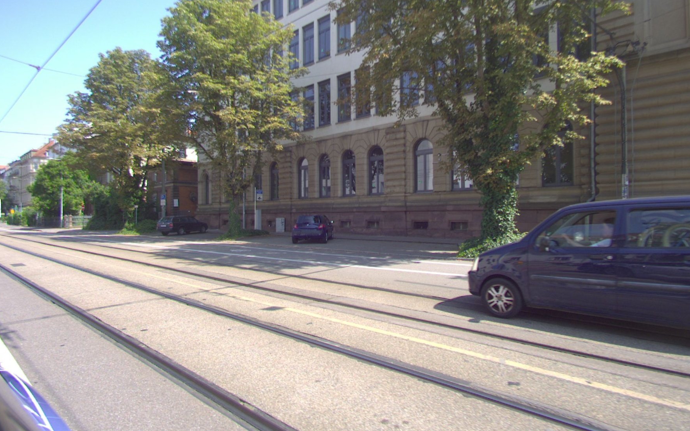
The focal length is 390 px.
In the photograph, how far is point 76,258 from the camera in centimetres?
1261

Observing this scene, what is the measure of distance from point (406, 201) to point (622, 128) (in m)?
10.4

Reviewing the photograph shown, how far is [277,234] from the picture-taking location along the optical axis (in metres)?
26.2

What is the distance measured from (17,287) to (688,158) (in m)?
19.7

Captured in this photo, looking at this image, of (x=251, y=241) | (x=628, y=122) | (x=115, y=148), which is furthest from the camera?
(x=115, y=148)

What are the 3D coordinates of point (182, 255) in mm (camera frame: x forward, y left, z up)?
(13673, 5702, -1351)

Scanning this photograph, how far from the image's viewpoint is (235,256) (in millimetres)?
12908

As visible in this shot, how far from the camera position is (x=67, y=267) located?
10.3 m

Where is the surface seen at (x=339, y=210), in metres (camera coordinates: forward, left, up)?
(25.19, 0.34, 0.30)

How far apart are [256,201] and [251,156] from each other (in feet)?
19.3

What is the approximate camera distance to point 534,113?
11291mm

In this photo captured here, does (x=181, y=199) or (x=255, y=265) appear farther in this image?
(x=181, y=199)

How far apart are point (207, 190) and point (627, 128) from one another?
116 ft

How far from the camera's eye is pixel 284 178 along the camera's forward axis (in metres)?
29.2

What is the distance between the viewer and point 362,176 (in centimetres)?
2422

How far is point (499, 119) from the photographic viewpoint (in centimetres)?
1230

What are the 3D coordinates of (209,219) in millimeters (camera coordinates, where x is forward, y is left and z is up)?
(37981, 13206, -369)

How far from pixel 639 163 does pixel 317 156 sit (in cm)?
1806

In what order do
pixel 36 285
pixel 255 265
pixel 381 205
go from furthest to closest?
pixel 381 205
pixel 255 265
pixel 36 285

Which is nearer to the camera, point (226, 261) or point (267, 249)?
point (226, 261)

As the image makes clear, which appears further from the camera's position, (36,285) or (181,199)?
(181,199)

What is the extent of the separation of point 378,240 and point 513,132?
9.32 m

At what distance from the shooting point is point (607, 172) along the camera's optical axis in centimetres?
1536
